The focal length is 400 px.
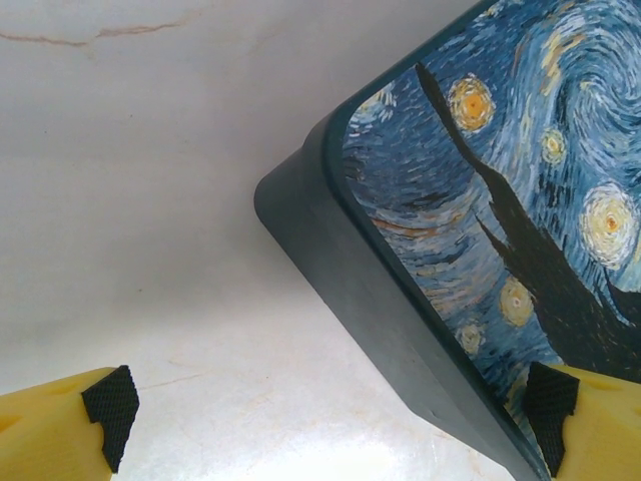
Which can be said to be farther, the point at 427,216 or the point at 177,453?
the point at 177,453

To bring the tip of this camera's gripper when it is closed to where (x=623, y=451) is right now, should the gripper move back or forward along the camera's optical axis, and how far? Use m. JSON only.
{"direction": "back", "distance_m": 0.029}

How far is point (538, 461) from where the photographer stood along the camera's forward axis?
0.090m

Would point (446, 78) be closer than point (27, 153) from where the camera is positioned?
Yes

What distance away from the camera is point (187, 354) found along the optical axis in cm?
13.3

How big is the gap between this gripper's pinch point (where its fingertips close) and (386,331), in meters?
0.027

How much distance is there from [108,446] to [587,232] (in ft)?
0.419

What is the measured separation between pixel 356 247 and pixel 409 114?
0.101 feet

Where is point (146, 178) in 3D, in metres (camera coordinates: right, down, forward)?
(-0.058, -0.020, 0.130)

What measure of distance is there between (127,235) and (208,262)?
1.07 inches

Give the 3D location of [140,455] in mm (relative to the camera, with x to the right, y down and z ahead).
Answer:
(-58, 70, 126)

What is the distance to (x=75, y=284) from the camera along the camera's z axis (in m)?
0.122

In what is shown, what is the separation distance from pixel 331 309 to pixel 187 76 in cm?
9.8

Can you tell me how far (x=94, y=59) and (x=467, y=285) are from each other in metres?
0.132

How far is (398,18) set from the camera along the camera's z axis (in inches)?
6.71

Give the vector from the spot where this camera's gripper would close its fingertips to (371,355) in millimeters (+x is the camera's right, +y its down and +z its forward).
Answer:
(17, 9, 55)

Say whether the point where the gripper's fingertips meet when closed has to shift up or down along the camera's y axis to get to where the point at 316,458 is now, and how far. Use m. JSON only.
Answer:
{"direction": "down", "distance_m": 0.048}

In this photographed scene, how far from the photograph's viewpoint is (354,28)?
6.38 inches

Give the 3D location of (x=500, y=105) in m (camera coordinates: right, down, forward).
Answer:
(0.043, -0.032, 0.093)

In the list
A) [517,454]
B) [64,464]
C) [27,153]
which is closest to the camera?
[64,464]

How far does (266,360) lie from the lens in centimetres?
14.3

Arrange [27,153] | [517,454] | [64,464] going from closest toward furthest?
[64,464]
[517,454]
[27,153]

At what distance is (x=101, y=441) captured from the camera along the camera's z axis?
8.3cm

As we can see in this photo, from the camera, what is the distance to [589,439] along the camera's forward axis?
0.072 m

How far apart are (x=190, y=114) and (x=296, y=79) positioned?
0.043 meters

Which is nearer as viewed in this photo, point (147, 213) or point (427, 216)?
point (427, 216)

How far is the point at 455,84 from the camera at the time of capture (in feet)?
0.290
